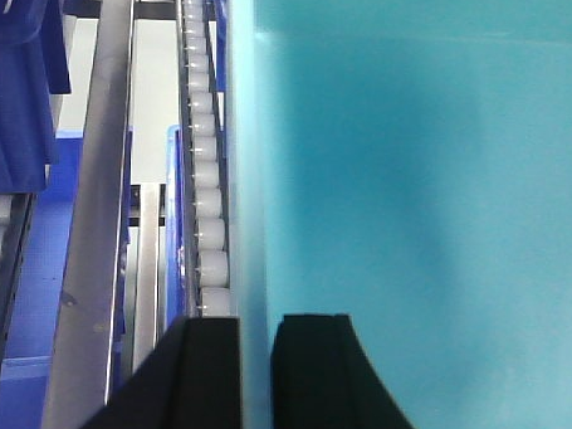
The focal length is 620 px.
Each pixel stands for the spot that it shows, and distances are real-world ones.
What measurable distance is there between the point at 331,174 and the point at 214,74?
487mm

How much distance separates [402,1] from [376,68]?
2.6 centimetres

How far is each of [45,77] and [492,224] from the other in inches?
14.13

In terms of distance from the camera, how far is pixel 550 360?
21.1 cm

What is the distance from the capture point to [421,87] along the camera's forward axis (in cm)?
22.4

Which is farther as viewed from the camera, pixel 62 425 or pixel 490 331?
pixel 62 425

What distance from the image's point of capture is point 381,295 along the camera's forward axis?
0.699 feet

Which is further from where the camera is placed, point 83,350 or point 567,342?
point 83,350

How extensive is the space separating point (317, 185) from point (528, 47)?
0.308 ft

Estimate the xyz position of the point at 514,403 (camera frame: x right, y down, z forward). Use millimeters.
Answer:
(74, 61, 213)

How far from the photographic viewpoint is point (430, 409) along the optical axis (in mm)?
216

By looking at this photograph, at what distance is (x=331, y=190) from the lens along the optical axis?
221mm

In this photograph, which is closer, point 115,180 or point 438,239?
point 438,239

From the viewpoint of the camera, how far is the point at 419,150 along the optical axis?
8.50 inches

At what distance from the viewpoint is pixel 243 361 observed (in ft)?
0.32

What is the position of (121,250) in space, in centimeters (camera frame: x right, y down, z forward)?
(-12.5, 2.8, 46.7)

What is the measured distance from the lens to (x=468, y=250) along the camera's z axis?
211 millimetres

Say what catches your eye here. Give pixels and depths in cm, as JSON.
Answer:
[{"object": "long stainless steel rail", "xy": [102, 219], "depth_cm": 48.2}, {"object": "smooth-walled blue plastic bin", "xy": [464, 219], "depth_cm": 21.2}]
